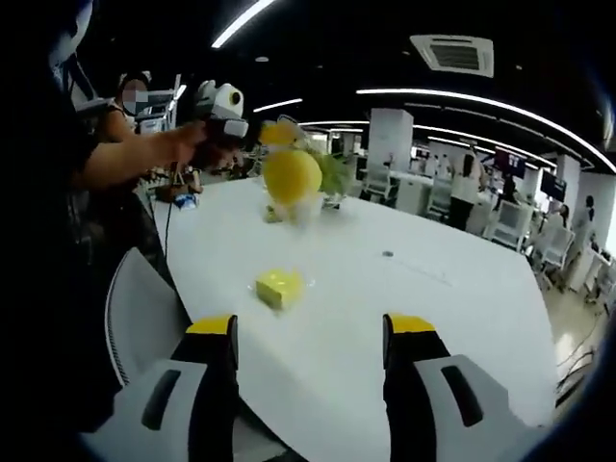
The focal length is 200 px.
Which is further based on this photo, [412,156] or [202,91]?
[412,156]

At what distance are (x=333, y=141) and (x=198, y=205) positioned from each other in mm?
5023

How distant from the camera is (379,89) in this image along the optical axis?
330.9 cm

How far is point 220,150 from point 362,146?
5756mm

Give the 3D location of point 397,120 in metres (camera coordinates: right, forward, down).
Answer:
(2.393, 4.650, -2.927)

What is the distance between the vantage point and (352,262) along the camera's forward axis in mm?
608

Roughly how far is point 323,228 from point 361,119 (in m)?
5.455

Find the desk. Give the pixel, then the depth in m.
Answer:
[462,318], 0.356 m

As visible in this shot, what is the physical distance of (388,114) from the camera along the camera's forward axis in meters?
4.720

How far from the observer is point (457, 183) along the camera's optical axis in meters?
2.068

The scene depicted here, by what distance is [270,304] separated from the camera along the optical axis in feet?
1.390

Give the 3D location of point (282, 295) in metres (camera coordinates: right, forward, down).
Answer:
(-0.056, 0.401, 0.139)

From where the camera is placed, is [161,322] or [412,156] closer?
[161,322]

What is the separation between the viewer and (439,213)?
278.3cm

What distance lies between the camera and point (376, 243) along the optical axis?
73.3 centimetres

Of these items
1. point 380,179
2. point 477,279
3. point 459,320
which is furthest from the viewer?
point 380,179

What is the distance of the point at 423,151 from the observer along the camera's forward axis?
5.165m

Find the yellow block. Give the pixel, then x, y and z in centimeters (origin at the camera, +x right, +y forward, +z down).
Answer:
[278,287], at (-6.6, 42.0, 12.8)

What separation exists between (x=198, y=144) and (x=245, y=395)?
398 millimetres
